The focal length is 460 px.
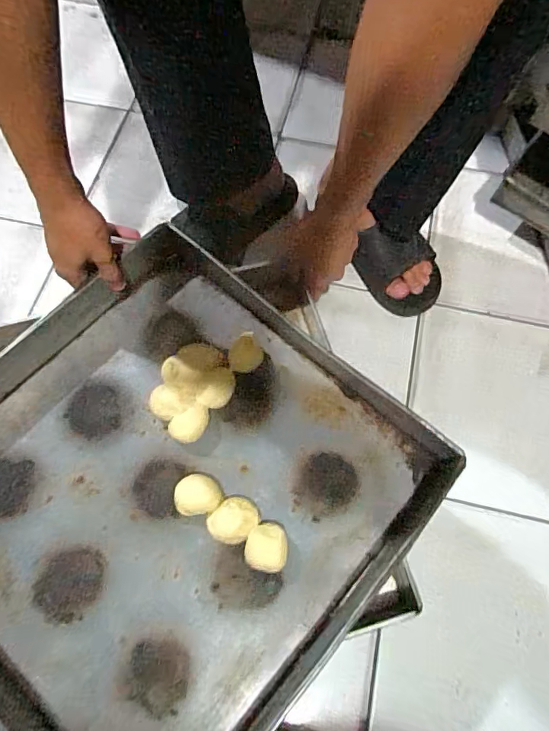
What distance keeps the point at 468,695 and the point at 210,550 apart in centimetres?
36.7

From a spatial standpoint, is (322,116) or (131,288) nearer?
(131,288)

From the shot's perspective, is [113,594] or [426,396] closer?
[113,594]

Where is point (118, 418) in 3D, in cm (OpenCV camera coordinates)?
(-18.4, 6.3, 54.8)

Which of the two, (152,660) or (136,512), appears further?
(136,512)

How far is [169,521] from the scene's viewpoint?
0.51 meters

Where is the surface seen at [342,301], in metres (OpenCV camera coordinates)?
(0.111, -0.104, 0.756)

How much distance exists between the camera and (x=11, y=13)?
322 millimetres

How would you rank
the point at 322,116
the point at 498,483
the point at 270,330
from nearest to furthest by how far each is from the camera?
the point at 270,330 < the point at 498,483 < the point at 322,116

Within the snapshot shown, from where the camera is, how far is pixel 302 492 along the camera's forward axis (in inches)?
20.26

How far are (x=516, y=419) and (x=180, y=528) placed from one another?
511 millimetres

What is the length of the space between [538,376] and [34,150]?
72.1cm

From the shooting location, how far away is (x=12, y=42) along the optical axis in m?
0.34

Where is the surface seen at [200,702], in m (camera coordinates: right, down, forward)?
(-0.071, 0.320, 0.440)

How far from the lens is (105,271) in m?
0.54

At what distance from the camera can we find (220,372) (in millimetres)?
548

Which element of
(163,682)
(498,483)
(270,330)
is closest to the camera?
(163,682)

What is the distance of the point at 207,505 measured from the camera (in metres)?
0.49

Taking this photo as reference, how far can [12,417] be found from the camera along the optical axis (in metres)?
0.55

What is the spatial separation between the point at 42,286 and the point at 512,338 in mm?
755

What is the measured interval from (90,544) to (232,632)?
0.17m

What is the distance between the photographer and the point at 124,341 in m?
0.58

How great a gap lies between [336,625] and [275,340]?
31.8cm
